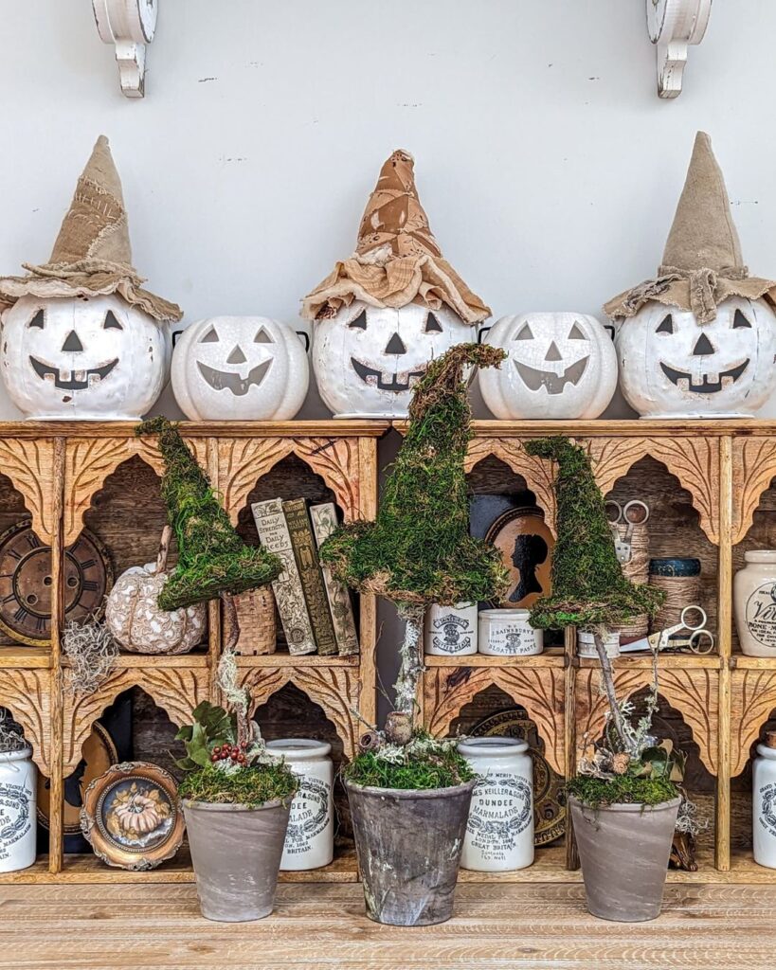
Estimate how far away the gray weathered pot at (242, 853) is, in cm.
246.5
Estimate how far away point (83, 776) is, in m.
2.99
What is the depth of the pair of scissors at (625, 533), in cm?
293.2
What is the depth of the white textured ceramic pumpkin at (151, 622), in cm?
277.3
